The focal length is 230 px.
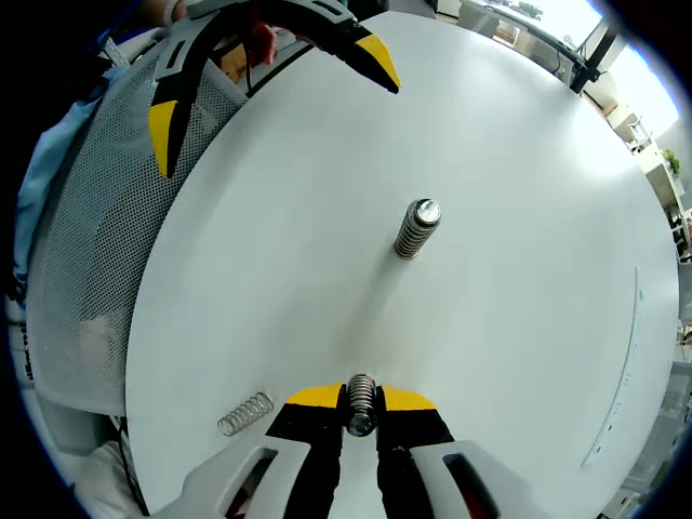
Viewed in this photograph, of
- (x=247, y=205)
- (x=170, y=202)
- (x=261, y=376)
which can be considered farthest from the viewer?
(x=170, y=202)

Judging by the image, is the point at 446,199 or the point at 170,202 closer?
the point at 446,199

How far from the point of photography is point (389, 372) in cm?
13.9

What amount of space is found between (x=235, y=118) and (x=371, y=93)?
149 mm

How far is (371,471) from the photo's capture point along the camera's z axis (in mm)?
126

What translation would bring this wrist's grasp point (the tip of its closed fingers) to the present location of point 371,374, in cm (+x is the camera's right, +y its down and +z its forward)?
(0.6, 0.2, 1.4)

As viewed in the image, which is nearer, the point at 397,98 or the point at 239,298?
the point at 239,298

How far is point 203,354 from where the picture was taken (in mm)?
144

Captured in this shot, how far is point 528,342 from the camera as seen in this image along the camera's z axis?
137 mm

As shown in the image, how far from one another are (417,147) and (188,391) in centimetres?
28.5

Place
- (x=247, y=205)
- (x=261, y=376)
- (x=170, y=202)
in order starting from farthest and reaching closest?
(x=170, y=202) > (x=247, y=205) > (x=261, y=376)

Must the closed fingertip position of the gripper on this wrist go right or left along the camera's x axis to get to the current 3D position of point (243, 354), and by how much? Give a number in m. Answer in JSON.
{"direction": "left", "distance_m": 0.084}

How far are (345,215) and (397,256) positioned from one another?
0.05 metres

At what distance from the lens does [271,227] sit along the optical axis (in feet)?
0.52

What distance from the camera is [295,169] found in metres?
0.17

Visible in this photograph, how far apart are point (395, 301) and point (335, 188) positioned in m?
0.09

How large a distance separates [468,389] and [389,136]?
0.685ft

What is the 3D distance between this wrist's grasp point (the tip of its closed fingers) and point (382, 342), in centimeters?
2.9

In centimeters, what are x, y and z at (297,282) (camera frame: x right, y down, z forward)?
(-3.9, 0.5, 15.1)

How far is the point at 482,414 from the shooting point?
130 mm

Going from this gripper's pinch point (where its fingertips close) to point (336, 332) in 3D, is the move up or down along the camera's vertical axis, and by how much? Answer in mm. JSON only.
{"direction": "up", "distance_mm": 25}

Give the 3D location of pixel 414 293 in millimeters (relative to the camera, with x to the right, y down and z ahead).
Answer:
(39, 12, 147)

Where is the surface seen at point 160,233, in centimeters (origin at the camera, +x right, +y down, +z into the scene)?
(-19.3, -4.3, 16.3)

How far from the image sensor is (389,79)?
111 millimetres

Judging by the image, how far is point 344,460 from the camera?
0.423 ft

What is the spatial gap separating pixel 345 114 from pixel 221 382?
253 mm

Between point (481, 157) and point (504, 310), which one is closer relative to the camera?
point (504, 310)
